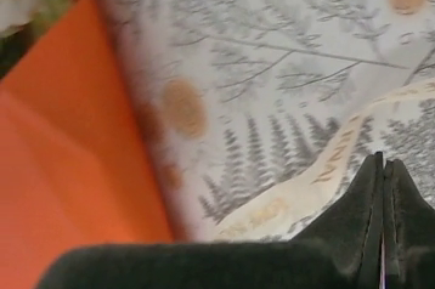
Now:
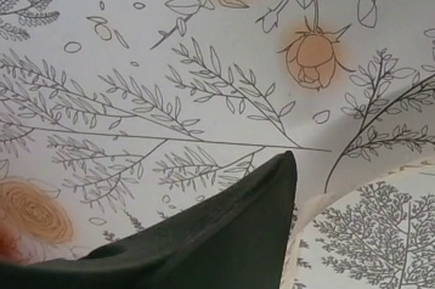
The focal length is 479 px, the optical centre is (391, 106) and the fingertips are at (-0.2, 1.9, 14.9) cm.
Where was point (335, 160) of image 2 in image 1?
[409, 77]
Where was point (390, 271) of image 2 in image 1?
[433, 189]
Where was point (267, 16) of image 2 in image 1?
out of view
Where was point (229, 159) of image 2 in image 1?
[331, 71]
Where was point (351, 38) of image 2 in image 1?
out of view
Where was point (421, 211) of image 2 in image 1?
out of view
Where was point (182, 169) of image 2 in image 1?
[297, 77]
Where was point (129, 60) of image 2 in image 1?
out of view
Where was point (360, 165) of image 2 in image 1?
[426, 81]
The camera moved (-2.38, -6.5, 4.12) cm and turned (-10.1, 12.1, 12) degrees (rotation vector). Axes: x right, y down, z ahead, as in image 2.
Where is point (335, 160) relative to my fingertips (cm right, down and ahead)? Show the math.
Same point in image 1: (409, 77)
Lens distortion: small
Without the rotation = (409, 77) rotated by (10.1, -12.1, -12) degrees = (291, -3)
Disparity in y = -3 - 160 = -163 px
Pixels from centre = -3 - 106 = -109 px
Depth = (focal length · move down - pixels from centre · move ahead) / disparity = (479 · (-6.5) - (-109) · 4.12) / (-163) = (-3113.5 - (-449.08)) / (-163) = -2664.42 / (-163) = 16.3 cm
Right of the camera = (x - centre x) · depth / focal length = (335 - 391) · 16.3 / 479 = -1.9 cm
Down from the camera = (y - centre y) · depth / focal length = (160 - 106) · 16.3 / 479 = 1.8 cm
From the fingertips = (right, down, depth) - fingertips = (-1.9, 1.8, 16.3) - (-0.2, 1.9, 14.9) = (-1.7, -0.1, 1.4) cm
Between the fingers? maybe
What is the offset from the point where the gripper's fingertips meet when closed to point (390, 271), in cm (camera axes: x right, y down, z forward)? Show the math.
Same point in image 1: (433, 189)
Lens distortion: small
Without the rotation = (433, 189) rotated by (10.1, -12.1, -12) degrees = (339, 104)
Disparity in y = 104 - 271 = -167 px
Pixels from centre = 104 - 106 = -2 px
Depth = (focal length · move down - pixels from centre · move ahead) / disparity = (479 · (-6.5) - (-2) · 4.12) / (-167) = (-3113.5 - (-8.24)) / (-167) = -3105.26 / (-167) = 18.6 cm
Right of the camera = (x - centre x) · depth / focal length = (390 - 391) · 18.6 / 479 = 0.0 cm
Down from the camera = (y - centre y) · depth / focal length = (271 - 106) · 18.6 / 479 = 6.4 cm
From the fingertips = (right, down, depth) - fingertips = (0.0, 6.4, 18.6) - (-0.2, 1.9, 14.9) = (0.2, 4.5, 3.7) cm
Between the fingers? no
